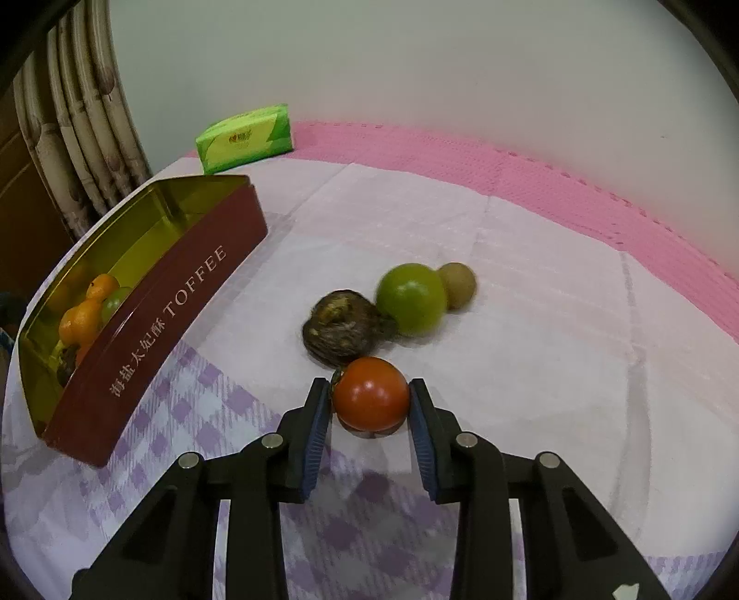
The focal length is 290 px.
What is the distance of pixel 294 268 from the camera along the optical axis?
18.5cm

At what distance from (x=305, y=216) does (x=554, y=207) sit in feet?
0.785

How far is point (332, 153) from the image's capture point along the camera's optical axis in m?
0.314

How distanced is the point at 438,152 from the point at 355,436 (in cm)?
32.0

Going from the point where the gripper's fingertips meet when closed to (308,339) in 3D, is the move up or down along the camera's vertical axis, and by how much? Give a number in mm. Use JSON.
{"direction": "up", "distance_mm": 24}

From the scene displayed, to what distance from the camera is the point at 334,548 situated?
0.282ft

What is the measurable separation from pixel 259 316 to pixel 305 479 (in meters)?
0.114

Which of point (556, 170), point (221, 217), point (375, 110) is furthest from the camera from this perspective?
point (375, 110)

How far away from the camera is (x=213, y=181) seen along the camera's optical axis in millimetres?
199

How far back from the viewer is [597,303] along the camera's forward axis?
0.499ft

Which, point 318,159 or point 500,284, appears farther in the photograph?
point 318,159

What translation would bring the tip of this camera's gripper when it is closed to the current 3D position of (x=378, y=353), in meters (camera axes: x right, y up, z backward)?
(0.004, 0.016, -0.014)

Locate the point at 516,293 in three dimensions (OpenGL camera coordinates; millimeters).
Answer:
(93, 12, -162)

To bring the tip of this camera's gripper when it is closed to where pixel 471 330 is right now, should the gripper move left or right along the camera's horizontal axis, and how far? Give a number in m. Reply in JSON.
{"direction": "right", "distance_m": 0.055}

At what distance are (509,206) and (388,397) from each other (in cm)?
21.4

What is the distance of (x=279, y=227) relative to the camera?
21.6 cm

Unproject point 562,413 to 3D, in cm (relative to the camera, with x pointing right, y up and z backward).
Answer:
(9.9, -5.1, -11.3)

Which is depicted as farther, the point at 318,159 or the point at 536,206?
the point at 318,159

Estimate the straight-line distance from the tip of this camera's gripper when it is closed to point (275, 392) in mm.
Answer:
47

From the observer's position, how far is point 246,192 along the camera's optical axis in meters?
0.176

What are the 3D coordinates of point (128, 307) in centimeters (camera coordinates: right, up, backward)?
(-12.8, 0.3, -11.1)

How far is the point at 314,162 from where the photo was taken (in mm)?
299

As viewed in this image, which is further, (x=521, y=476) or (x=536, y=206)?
(x=536, y=206)

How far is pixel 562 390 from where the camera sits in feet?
0.397

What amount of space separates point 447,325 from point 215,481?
131mm

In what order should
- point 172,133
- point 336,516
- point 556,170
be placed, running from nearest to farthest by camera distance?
point 336,516 < point 556,170 < point 172,133

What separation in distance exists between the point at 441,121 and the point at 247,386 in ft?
1.294
